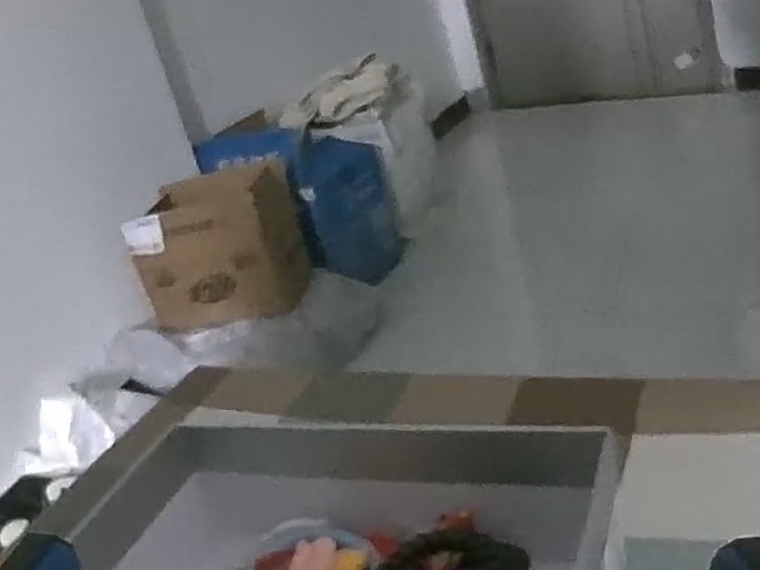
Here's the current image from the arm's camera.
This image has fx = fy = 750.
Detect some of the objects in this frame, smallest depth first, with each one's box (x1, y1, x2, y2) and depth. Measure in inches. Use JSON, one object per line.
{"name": "clear plastic bag", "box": [18, 371, 154, 480], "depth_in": 43.5}
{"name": "brown cardboard box", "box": [124, 161, 312, 330], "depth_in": 47.4}
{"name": "clear plastic bag", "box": [105, 273, 382, 393], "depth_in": 50.7}
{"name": "blue box", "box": [194, 116, 404, 285], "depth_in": 57.5}

